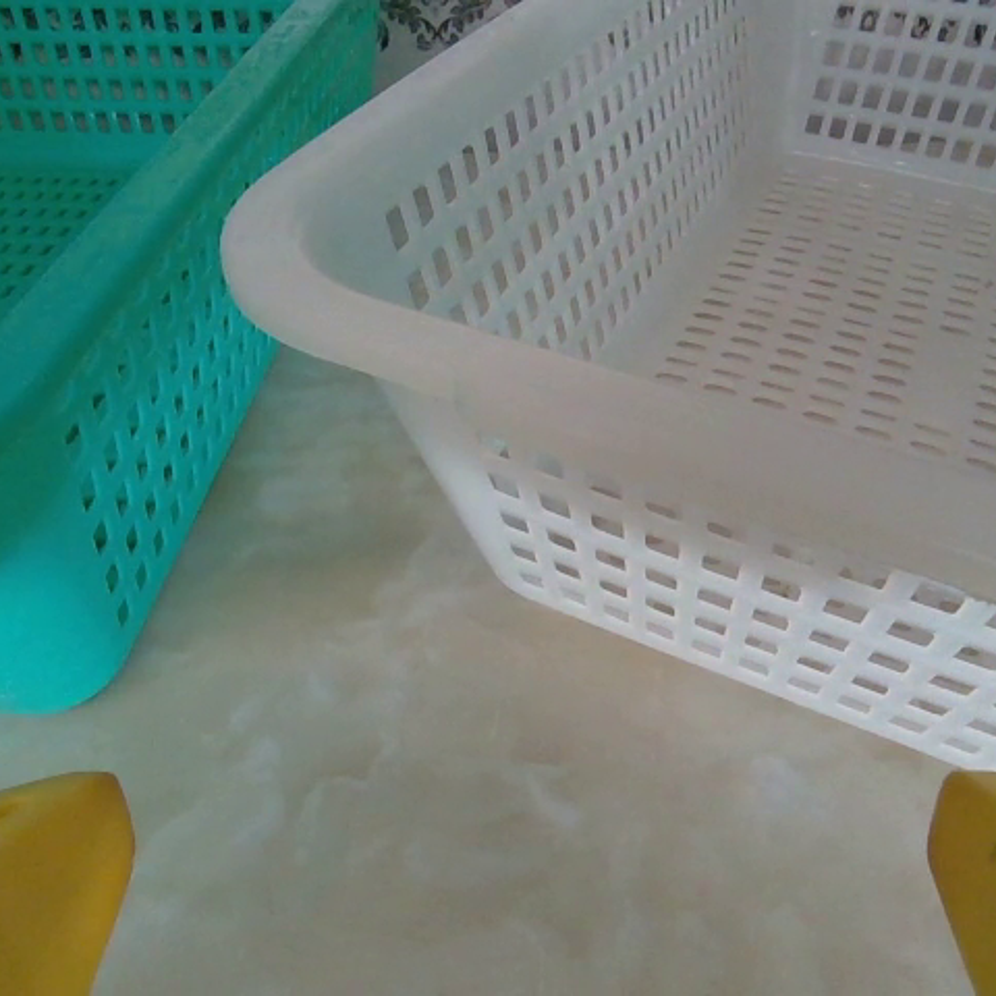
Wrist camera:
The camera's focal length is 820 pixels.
Operator: Would lifting the teal basket located at (x=65, y=364) straight up in the picture leave it on the right side of the image?
A. no
B. yes
Robot: A.
Operator: Panning which way, right or left, would carry the teal basket located at (x=65, y=364) out of view before it ever reaches the centre?
A. left
B. right
Robot: B.
Operator: The white basket located at (x=845, y=268) should sit in the middle of the final image. Trimming is not allowed, only adding canvas: which side, right or left?
A. right
B. left
Robot: A.
